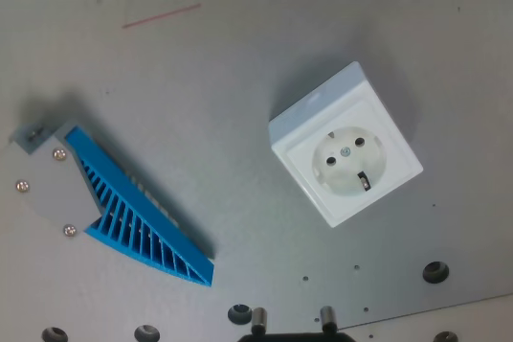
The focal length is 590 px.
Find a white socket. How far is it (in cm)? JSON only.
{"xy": [339, 143], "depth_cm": 32.0}
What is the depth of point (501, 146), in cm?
35.4
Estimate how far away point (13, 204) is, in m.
0.376
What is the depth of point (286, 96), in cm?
34.1
